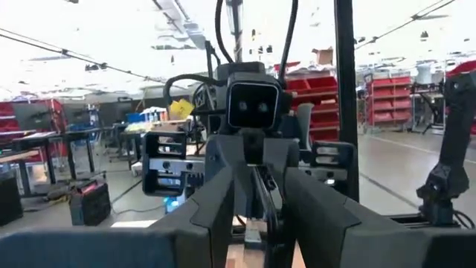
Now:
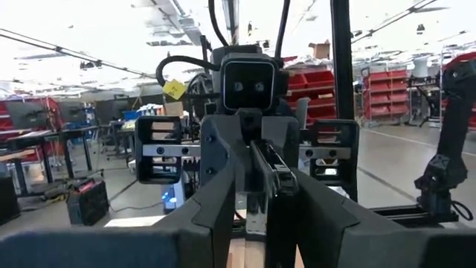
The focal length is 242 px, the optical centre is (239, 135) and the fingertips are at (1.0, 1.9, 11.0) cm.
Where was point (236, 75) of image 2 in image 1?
[241, 95]
